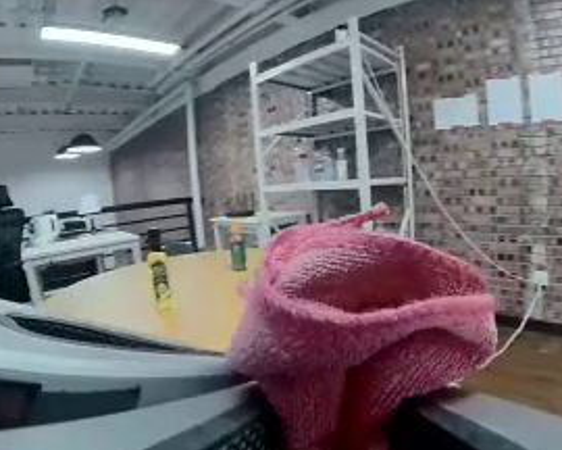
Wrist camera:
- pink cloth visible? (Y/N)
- Y
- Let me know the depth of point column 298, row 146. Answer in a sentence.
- The camera is 2.98 meters from point column 298, row 146.
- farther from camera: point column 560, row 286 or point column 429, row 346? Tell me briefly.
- Point column 560, row 286, I'd say.
